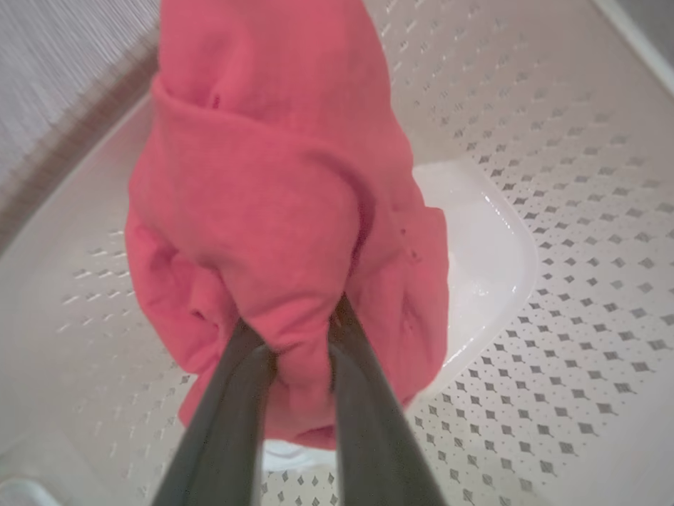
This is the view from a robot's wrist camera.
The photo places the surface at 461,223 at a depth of twenty-five centimetres.
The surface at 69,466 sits fourteen centimetres from the camera.
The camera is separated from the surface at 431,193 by twenty-five centimetres.
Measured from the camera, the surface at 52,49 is twenty-five centimetres away.
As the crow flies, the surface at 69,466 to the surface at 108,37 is thirty centimetres.
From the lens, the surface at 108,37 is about twenty-five centimetres away.
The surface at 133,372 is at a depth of nineteen centimetres.
